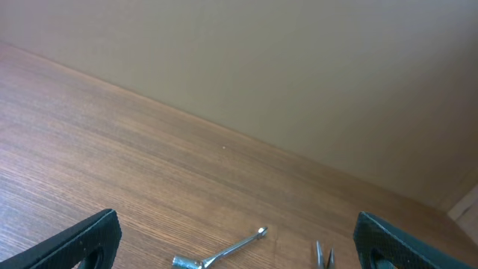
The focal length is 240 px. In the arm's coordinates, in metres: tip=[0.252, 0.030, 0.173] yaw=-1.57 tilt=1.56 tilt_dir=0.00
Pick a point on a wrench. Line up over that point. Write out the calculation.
Wrench: pixel (224, 254)
Going straight down, the gripper lands: below the picture
Offset right in the picture: about 0.046 m
Offset up in the picture: about 0.135 m
Picture right, in the arm's axes = (cos(yaw), sin(yaw)) = (cos(-1.57), sin(-1.57)) = (0.001, -1.000)
Picture up, in the arm's axes = (-sin(yaw), cos(yaw)) = (1.000, 0.001)
Move = offset right * picture right + offset up * picture up = 0.046 * (0.001, -1.000) + 0.135 * (1.000, 0.001) = (0.135, -0.046) m
Target = tip + move = (0.252, 0.030) + (0.135, -0.046) = (0.387, -0.016) m
Distance to move = sqrt(0.135^2 + (-0.046)^2) = 0.143 m
Lined up before moving (within 0.02 m)? 0.143 >= 0.02, so no
